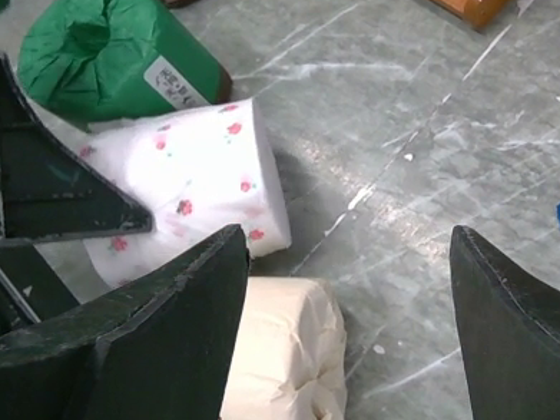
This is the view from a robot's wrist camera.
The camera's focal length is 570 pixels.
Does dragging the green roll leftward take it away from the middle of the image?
yes
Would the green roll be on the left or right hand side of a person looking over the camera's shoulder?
left
